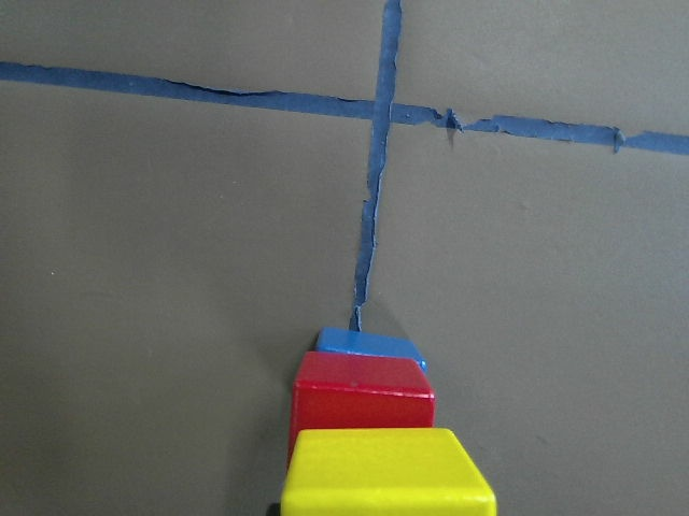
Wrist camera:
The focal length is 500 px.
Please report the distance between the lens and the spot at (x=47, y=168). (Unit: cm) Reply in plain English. Relative to the camera, the spot at (x=47, y=168) sits at a depth of 27.2 centimeters.
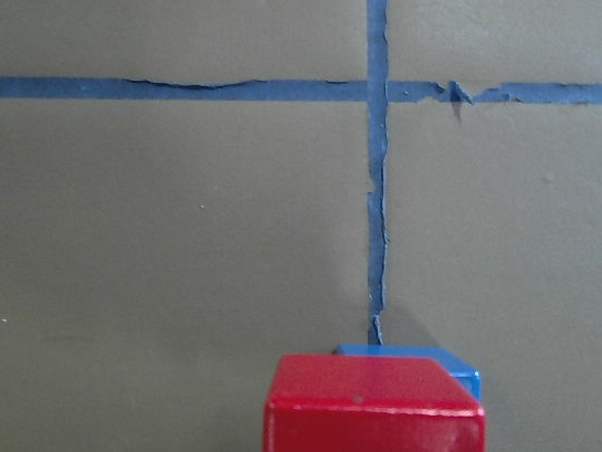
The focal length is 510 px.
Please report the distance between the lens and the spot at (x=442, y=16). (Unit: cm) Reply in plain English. Relative to the camera, the spot at (x=442, y=16) sits at a depth of 24.3 centimeters.
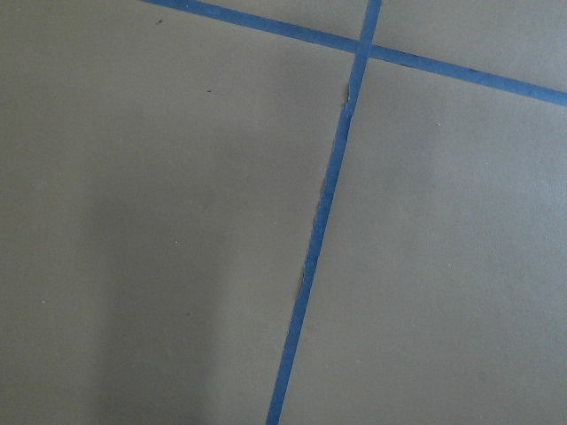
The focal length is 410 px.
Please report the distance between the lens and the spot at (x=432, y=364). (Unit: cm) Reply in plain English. Relative to the camera, the spot at (x=432, y=364) sits at a depth of 34.7 centimeters.
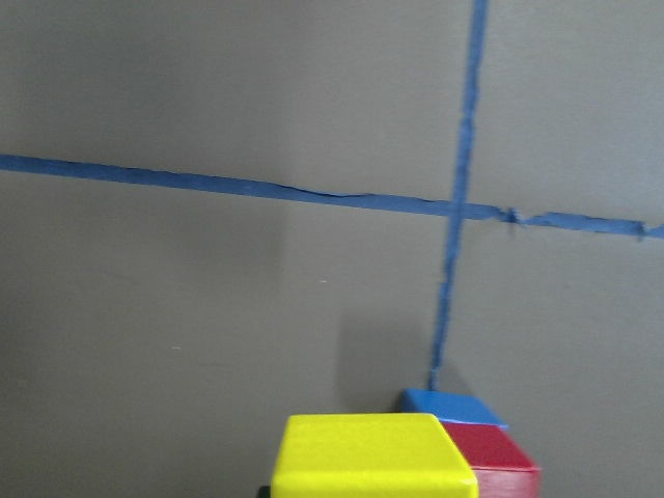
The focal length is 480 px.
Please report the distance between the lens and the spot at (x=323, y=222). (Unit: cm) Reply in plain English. Relative to the camera, the spot at (x=323, y=222) sits at a depth of 30.5 centimeters.
